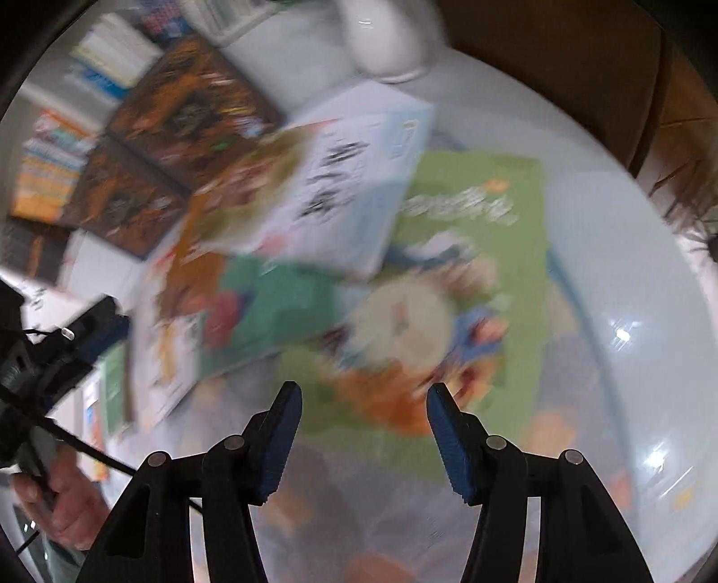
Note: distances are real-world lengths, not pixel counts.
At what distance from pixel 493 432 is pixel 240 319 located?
0.698 ft

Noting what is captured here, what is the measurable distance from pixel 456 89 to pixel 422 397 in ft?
1.090

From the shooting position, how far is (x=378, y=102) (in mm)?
249

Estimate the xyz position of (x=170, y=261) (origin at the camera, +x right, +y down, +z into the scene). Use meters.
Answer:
(-0.312, -0.093, 0.366)

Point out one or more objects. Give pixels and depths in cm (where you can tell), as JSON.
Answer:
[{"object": "white worktop", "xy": [606, 250]}, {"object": "green book", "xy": [516, 215], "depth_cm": 15.6}]

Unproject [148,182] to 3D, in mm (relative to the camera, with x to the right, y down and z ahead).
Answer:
(-343, -218, 304)

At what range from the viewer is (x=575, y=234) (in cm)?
15.0

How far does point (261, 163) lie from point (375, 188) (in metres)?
0.169

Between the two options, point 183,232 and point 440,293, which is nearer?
point 440,293

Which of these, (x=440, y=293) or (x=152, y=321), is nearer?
(x=440, y=293)

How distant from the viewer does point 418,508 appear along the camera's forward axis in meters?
0.151

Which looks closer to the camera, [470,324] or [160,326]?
[470,324]

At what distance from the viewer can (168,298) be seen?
31.6 centimetres

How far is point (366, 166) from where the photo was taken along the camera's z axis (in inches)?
8.02

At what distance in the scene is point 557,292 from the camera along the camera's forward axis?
0.473ft

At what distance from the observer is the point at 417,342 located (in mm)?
167

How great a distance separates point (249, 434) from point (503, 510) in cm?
7.7

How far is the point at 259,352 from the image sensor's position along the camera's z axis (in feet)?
0.682
